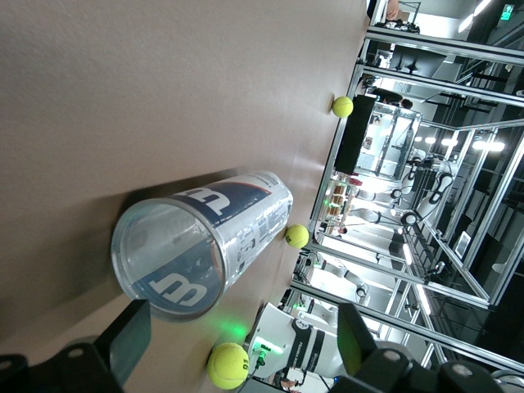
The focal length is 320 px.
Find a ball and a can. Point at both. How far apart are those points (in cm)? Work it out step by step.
Ball: at (228, 363), depth ≈ 47.8 cm
Can: at (182, 246), depth ≈ 25.3 cm
Offset in the image plane ≈ 21.2 cm
Depth offset = 47.8 - 25.3 = 22.5 cm
Distance = √(offset in the image plane² + depth offset²) = √(21.2² + 22.5²) = 30.9 cm
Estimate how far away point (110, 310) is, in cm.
21.0
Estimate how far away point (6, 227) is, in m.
0.13
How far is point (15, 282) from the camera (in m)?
0.14
